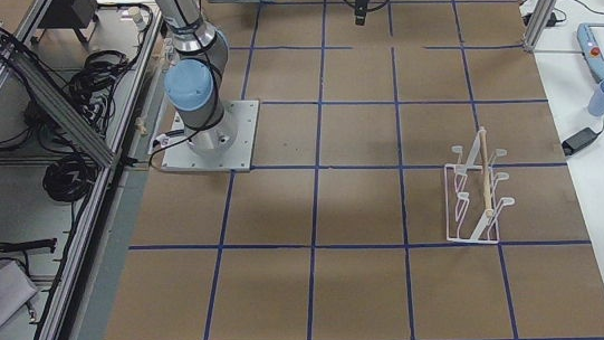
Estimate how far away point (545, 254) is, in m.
1.044
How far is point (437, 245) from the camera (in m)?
1.060
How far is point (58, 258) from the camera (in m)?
1.736
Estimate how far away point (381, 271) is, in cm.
103.0
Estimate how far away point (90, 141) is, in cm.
184.9
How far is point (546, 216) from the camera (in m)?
1.094
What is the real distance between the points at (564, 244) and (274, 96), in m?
0.941
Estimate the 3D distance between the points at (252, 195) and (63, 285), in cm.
113.6
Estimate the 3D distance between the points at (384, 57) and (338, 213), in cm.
59.9
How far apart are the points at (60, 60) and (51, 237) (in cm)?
112.1
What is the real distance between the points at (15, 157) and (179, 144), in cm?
136.1
